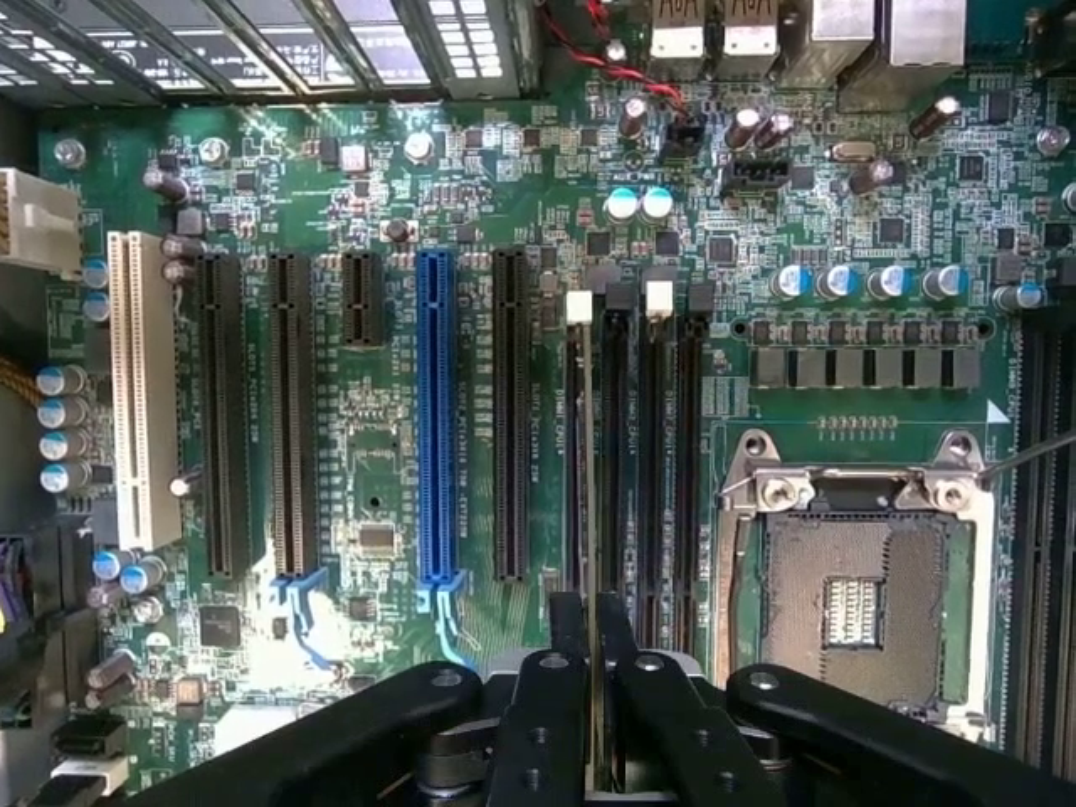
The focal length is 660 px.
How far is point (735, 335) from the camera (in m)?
0.182
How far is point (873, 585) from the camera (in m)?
0.183
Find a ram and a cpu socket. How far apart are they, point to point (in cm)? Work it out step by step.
Ram: pixel (579, 505), depth: about 18.6 cm
Cpu socket: pixel (851, 590), depth: about 18.3 cm
Offset in the image plane: about 8.0 cm
Depth offset = 18.6 - 18.3 = 0.3 cm
Straight-line distance = sqrt(offset in the image plane^2 + depth offset^2) = sqrt(8.0^2 + 0.3^2) = 8.0 cm
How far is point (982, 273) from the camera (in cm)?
17.8
